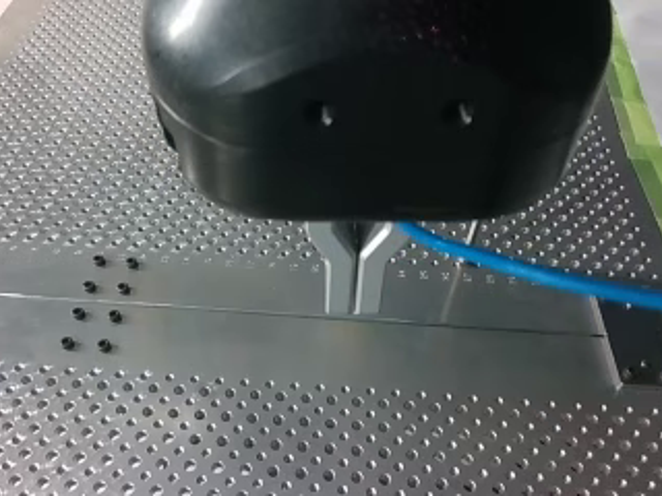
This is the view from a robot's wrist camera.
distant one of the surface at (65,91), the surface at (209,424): the surface at (65,91)
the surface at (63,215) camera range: 60.5 centimetres
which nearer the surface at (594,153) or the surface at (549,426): the surface at (549,426)
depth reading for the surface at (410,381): 50.2 centimetres
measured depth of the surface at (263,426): 46.8 centimetres
